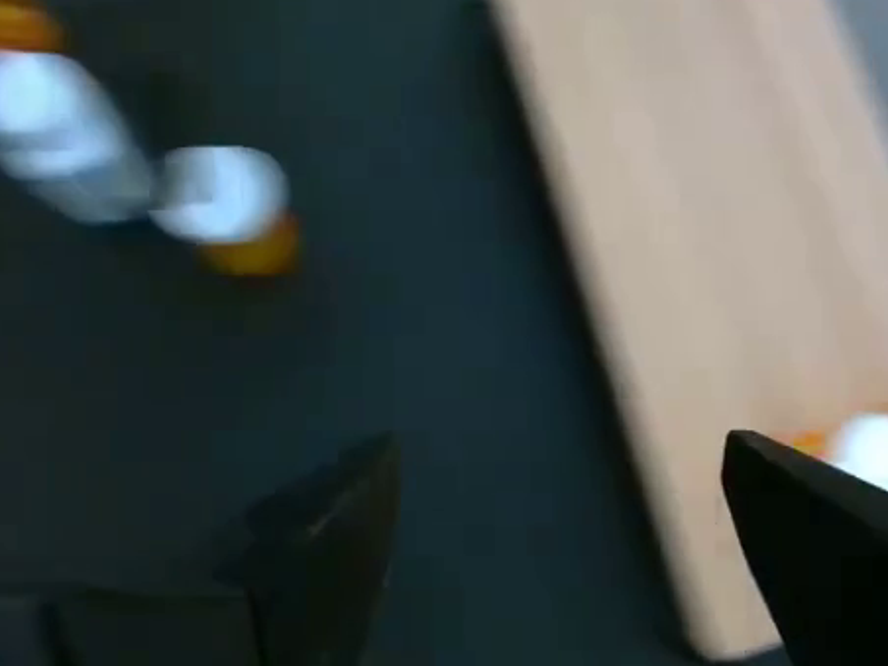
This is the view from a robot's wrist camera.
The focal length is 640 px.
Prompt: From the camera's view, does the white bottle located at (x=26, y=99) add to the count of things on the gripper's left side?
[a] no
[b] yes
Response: b

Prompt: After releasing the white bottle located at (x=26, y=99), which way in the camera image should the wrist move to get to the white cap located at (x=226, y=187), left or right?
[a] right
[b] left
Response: a

